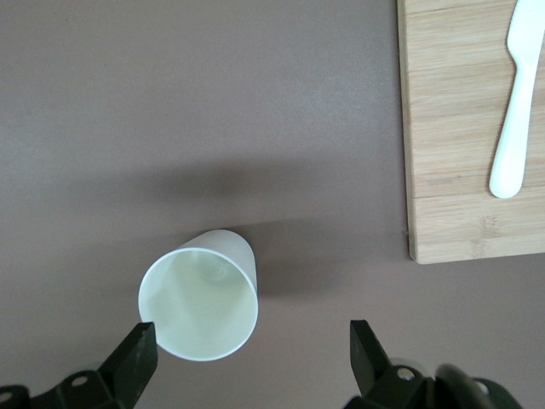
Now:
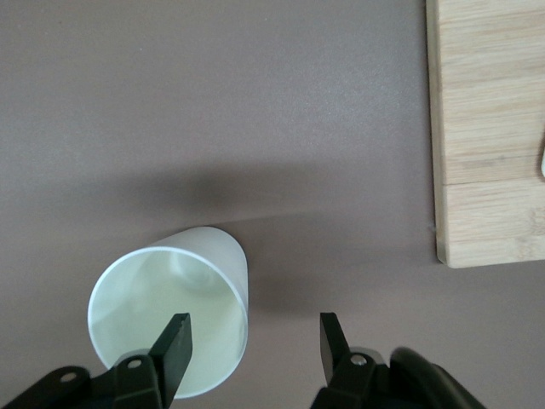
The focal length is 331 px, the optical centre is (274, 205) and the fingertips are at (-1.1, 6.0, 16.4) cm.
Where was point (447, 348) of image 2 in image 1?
[416, 330]
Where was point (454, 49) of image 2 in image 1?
[420, 91]
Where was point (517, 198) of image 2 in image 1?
[471, 208]
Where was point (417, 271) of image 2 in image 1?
[393, 266]
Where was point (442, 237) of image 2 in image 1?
[412, 239]
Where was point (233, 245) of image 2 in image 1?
[244, 245]
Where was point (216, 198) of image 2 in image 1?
[229, 194]
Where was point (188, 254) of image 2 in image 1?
[211, 252]
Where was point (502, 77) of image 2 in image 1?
[458, 113]
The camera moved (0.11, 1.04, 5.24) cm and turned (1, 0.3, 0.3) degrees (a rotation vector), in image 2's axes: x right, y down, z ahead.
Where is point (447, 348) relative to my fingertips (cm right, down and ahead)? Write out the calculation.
In image 1: (416, 330)
Lens distortion: small
Without the rotation = (416, 330) rotated by (-1, -0.3, -0.3) degrees = (416, 336)
Disparity in x = 416 - 447 = -31 px
Pixels from centre = 416 - 274 = 142 px
Depth = (focal length · move right - pixels from centre · move ahead) / disparity = (331 · 0.11 - 142 · 5.24) / (-31) = (36.41 - 744.08) / (-31) = -707.67 / (-31) = 22.8 cm
Right of the camera ≈ 12.1 cm
Down from the camera ≈ 10.0 cm
Offset = (right, down, depth) - fingertips = (12.1, 10.0, 22.8) - (-1.1, 6.0, 16.4) = (13.2, 4.0, 6.4) cm
Would closing now pinch that exact spot? no
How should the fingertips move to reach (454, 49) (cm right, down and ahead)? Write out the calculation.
In image 1: (420, 91)
Lens distortion: small
Without the rotation = (420, 91) rotated by (-1, -0.3, -0.3) degrees = (417, 97)
Disparity in y = 97 - 49 = 48 px
Pixels from centre = 97 - 205 = -108 px
Depth = (focal length · move down - pixels from centre · move ahead) / disparity = (331 · 1.04 - (-108) · 5.24) / 48 = (344.24 - (-565.92)) / 48 = 910.16 / 48 = 19.0 cm
Right of the camera ≈ 10.5 cm
Down from the camera ≈ -9.1 cm
Offset = (right, down, depth) - fingertips = (10.5, -9.1, 19.0) - (-1.1, 6.0, 16.4) = (11.6, -15.1, 2.6) cm
Would closing now pinch that exact spot? no
